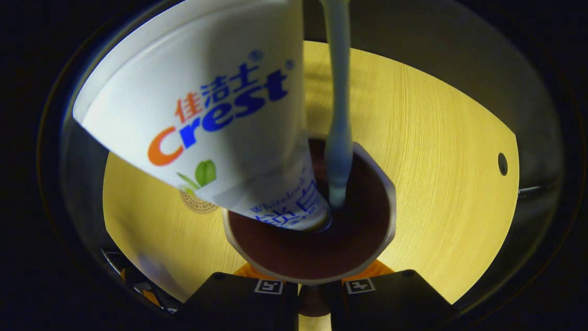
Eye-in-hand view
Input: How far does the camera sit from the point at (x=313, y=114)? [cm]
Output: It's roughly 22.0 cm from the lens.
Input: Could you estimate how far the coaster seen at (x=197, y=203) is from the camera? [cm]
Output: The camera is 20.6 cm from the coaster seen at (x=197, y=203).
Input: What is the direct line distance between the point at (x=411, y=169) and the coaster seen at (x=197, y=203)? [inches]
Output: It's about 11.6 in.
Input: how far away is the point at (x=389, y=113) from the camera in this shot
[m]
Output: Approximately 0.200 m.
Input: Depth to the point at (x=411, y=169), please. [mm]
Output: Somewhere near 178 mm.
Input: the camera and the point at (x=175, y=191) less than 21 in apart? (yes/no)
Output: Yes
